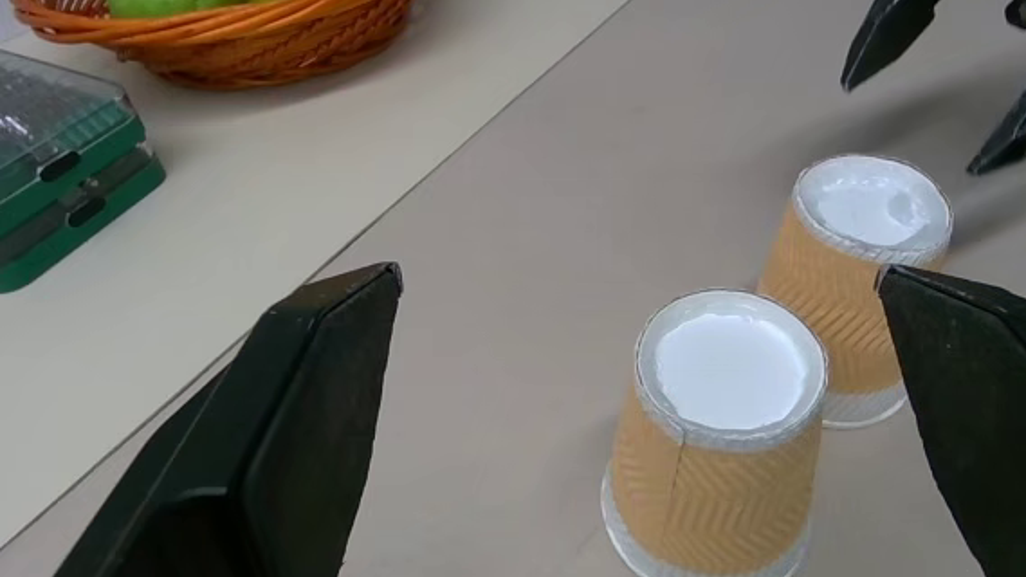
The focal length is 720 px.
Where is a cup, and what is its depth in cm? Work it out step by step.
Location: (707, 489)
Edges: (617, 436), (816, 459)
Apparent size = √((816 − 617)² + (459 − 436)²) = 200 px
Physical size ≈ 5.6 cm
Depth = focal length × physical size / apparent size = 720 × 5.6 / 200 = 20.2 cm
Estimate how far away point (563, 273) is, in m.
0.330
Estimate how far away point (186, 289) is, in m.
0.336
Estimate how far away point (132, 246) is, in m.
0.360
